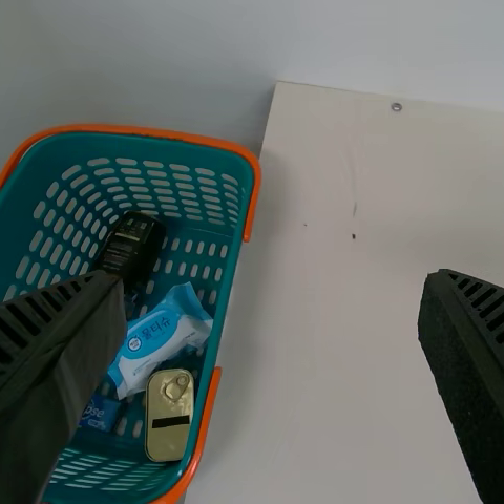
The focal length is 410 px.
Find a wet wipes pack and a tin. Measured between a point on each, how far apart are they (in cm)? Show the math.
Wet wipes pack: pixel (159, 336), depth ≈ 50.6 cm
Tin: pixel (169, 411), depth ≈ 47.9 cm
Offset across the image ≈ 8.5 cm
Depth offset = 50.6 - 47.9 = 2.7 cm
Total distance = √(offset across the image² + depth offset²) = √(8.5² + 2.7²) = 8.9 cm
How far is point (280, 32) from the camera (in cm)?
50.7
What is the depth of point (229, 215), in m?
0.584
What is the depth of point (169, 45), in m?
0.546
